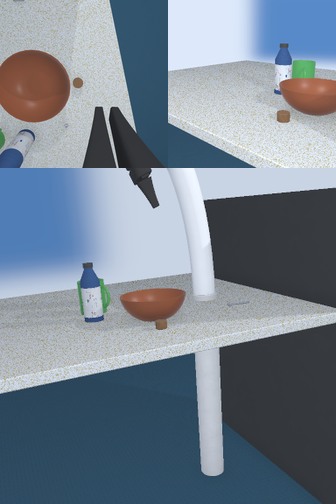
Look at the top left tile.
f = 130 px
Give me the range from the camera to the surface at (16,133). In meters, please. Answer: Maybe 0.438m.
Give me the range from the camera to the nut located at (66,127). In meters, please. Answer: Maybe 0.446m.
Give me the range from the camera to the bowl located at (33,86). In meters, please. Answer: Maybe 0.419m.
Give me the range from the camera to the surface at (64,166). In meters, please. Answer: Maybe 0.467m.
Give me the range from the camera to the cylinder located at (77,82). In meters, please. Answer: Maybe 0.411m.
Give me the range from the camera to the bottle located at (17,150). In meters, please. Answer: Maybe 0.336m.
